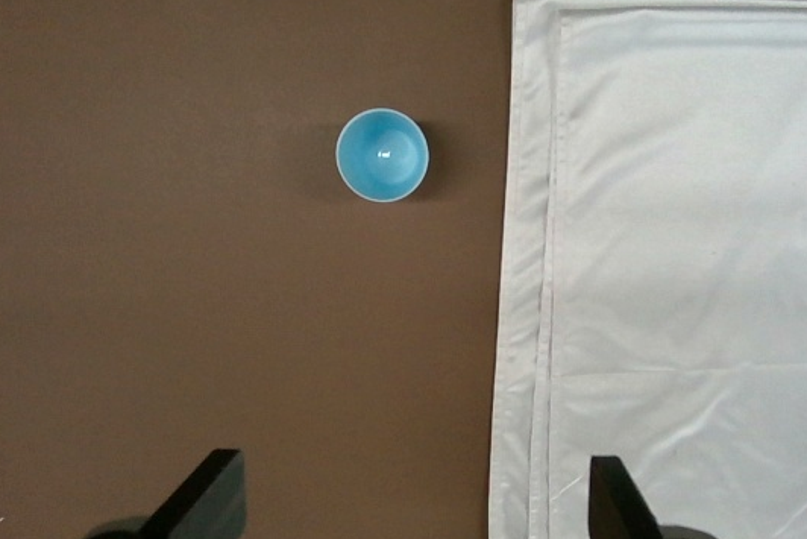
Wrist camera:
| TCP delta to the blue cup | Left: 6.2 cm, then up: 13.6 cm, then forward: 41.6 cm |
